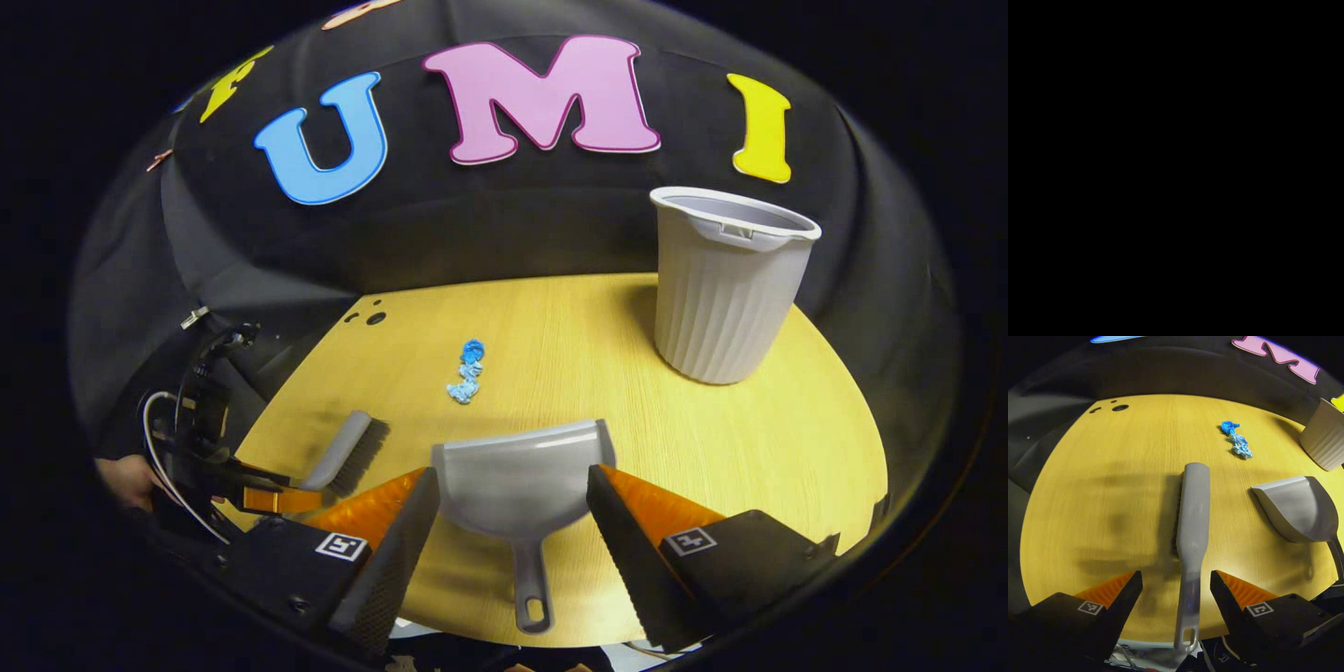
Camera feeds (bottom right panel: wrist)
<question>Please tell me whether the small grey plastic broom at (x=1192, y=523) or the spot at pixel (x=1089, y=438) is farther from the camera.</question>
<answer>The spot at pixel (x=1089, y=438).</answer>
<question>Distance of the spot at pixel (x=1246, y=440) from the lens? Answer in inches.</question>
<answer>About 12 inches.</answer>
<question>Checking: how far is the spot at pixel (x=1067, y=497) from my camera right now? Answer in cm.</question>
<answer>About 21 centimetres.</answer>
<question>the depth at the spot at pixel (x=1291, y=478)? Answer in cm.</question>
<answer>About 26 centimetres.</answer>
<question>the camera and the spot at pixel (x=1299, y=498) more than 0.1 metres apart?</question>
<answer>Yep.</answer>
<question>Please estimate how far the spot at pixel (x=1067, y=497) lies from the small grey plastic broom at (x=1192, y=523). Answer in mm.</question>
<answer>About 217 millimetres.</answer>
